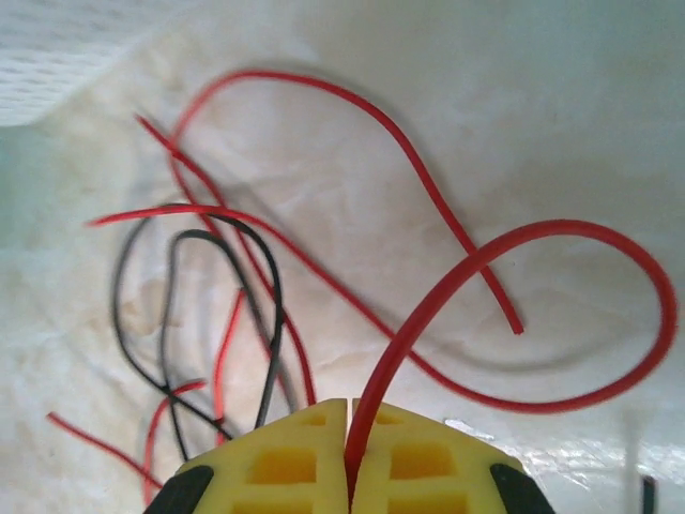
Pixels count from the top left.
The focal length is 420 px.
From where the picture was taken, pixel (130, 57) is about 0.203 m away.
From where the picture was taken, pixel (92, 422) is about 0.251 m away.
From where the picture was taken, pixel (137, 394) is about 0.227 m away.
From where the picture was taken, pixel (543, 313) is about 0.127 m away.
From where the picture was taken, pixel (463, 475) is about 0.061 m away.
